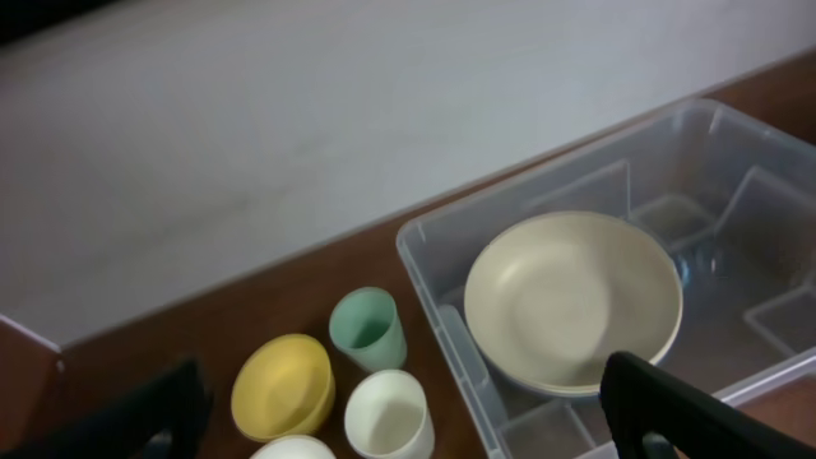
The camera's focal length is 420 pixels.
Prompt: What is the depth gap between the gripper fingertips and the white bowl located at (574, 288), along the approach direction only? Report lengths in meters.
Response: About 0.320 meters.

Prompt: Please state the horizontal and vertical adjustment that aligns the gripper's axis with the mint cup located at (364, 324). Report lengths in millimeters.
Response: 52 millimeters left, 234 millimeters down.

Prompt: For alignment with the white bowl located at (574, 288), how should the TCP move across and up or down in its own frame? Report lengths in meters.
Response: 0.186 meters right, 0.192 meters down.

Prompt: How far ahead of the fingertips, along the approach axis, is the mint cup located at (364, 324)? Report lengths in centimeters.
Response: About 30.9 centimeters.

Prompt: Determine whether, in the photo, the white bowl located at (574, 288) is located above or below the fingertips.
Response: Above.

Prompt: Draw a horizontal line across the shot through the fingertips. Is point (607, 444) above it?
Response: No.

